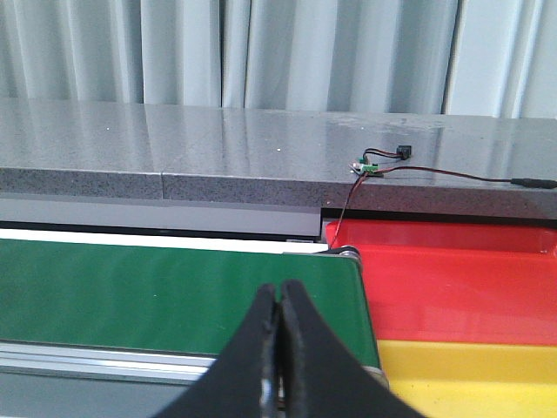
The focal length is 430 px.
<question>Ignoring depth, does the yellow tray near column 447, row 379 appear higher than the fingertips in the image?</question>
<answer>No.</answer>
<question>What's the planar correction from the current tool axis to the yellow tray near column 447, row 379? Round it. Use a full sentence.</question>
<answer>Aligning the claw with the yellow tray near column 447, row 379 in the gripper's own frame takes 0.14 m to the right and 0.20 m down.</answer>
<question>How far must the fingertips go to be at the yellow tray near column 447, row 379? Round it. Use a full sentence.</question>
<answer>The separation between the fingertips and the yellow tray near column 447, row 379 measures 0.31 m.</answer>
